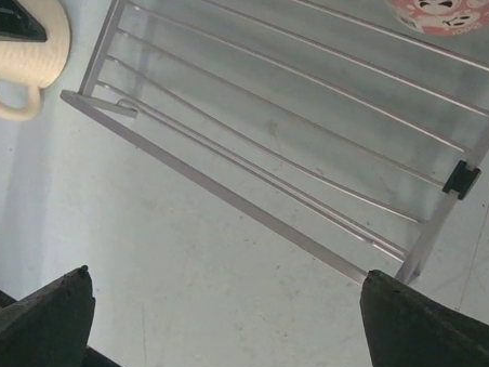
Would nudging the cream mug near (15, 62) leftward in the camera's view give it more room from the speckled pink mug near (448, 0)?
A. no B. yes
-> B.
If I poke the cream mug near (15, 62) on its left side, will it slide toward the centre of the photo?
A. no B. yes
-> B.
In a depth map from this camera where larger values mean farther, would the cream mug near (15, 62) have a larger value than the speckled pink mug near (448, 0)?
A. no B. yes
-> B.
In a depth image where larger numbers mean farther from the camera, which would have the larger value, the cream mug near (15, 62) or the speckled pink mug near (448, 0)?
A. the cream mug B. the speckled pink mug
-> A.
